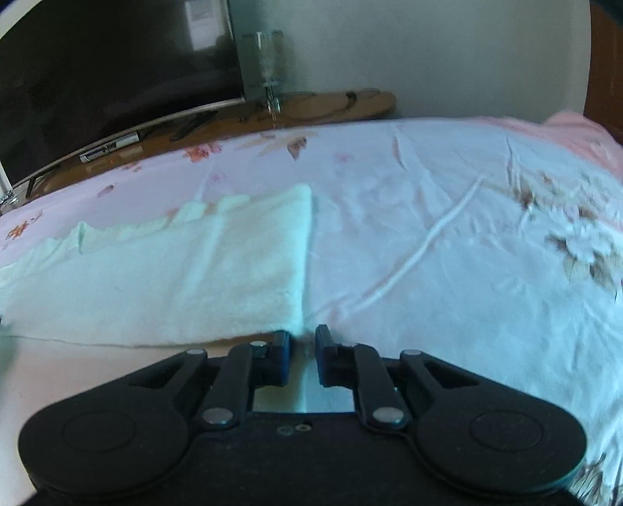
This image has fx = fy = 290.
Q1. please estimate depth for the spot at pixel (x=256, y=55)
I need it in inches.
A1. About 30.3 in

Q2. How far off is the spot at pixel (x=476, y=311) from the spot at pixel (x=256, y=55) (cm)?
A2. About 98.2 cm

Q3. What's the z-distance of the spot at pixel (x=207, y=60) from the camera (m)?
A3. About 0.662 m

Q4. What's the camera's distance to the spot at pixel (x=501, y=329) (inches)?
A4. About 5.9 in

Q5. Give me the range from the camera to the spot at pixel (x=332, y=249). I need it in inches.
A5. About 8.5 in

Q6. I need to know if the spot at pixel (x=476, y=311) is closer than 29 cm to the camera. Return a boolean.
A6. True

